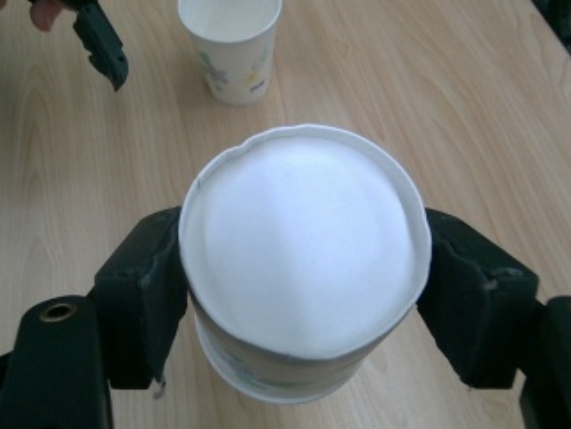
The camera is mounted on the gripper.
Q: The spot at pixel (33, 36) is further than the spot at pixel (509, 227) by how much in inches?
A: 2.6 in.
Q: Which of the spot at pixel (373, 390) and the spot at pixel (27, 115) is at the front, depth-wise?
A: The spot at pixel (373, 390).
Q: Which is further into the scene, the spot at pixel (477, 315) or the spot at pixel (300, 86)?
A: The spot at pixel (300, 86).
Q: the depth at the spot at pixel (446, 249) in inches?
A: 3.2 in.
